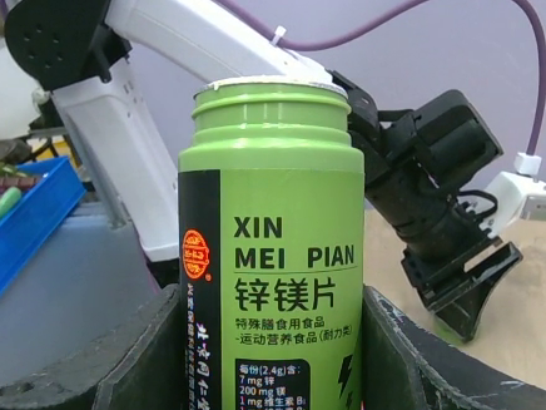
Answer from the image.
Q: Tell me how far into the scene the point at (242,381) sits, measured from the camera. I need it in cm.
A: 10.9 cm
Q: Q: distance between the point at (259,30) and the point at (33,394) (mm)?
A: 398 mm
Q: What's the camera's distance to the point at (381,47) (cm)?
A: 66.5 cm
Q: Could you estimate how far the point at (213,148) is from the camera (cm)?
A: 11.3 cm
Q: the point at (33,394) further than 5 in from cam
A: no
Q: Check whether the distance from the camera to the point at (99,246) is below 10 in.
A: no
